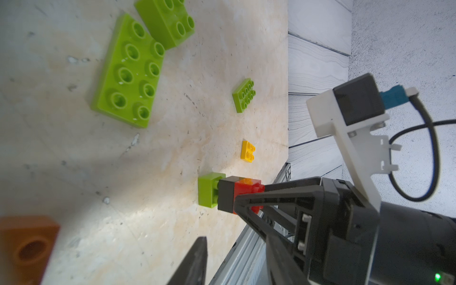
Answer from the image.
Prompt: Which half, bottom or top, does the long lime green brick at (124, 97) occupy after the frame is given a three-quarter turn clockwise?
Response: bottom

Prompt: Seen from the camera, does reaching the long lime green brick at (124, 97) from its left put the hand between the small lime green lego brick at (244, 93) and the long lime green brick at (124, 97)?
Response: no

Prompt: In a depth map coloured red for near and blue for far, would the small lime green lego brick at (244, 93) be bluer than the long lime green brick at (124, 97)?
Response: yes

